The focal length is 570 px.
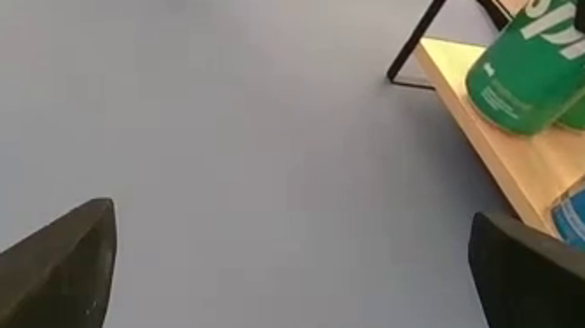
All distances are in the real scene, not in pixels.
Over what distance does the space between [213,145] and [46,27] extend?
0.135m

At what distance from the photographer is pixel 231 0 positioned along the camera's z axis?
465 millimetres

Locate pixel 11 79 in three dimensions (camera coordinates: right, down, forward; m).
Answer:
(-0.158, -0.048, 0.305)

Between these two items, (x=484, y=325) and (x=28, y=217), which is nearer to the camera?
(x=28, y=217)

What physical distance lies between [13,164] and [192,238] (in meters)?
0.095

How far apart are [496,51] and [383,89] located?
106 millimetres

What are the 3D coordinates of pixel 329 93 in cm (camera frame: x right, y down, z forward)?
(2.7, -5.4, 42.8)

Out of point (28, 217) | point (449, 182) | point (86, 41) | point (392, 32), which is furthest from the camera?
point (392, 32)

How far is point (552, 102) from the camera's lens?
14.60 inches

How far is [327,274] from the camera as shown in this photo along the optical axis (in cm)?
30.5

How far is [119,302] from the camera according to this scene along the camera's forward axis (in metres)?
0.243

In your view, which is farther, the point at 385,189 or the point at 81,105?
the point at 385,189

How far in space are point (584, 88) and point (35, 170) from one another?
0.328m

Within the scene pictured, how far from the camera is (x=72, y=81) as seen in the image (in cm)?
32.4

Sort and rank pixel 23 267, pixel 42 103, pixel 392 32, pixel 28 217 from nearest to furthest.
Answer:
pixel 23 267
pixel 28 217
pixel 42 103
pixel 392 32

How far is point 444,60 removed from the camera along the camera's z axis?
0.442 m

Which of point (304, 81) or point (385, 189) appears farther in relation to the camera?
point (304, 81)

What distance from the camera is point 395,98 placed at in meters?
0.465

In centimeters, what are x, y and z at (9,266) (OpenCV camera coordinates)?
(-3.7, 1.3, 7.3)

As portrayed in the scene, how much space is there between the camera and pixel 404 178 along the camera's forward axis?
1.293ft

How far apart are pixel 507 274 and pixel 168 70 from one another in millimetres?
307

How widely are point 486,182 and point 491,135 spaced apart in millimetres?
57

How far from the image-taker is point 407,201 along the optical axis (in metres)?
0.379
